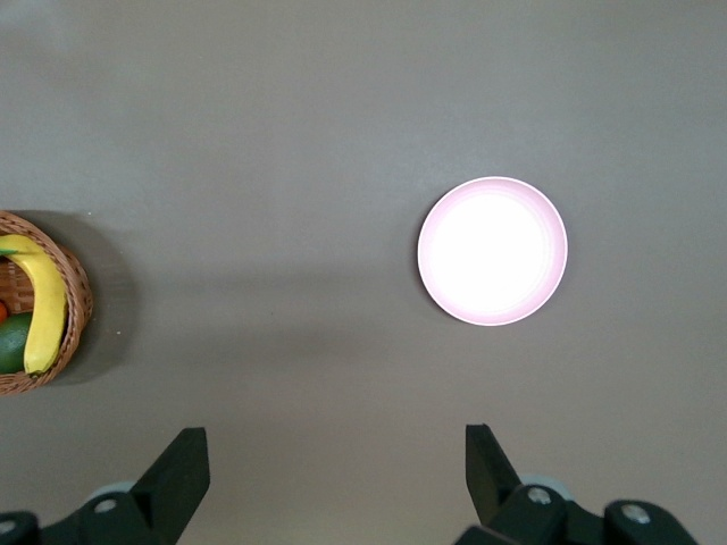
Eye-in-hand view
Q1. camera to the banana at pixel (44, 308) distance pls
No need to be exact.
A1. 544 mm

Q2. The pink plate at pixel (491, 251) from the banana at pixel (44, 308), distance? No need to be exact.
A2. 577 mm

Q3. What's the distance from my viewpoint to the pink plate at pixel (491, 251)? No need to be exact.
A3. 592 mm

